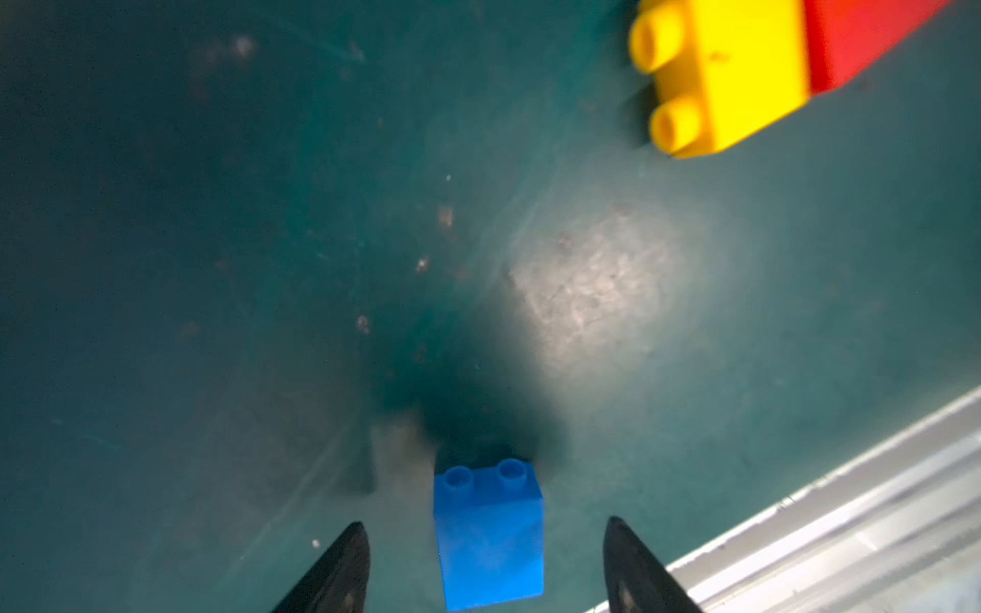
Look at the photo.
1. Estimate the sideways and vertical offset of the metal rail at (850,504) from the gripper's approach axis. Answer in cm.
right: 15.2 cm / down: 3.8 cm
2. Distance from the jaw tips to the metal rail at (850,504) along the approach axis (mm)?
32 mm
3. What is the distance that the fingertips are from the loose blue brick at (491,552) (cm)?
1.1 cm
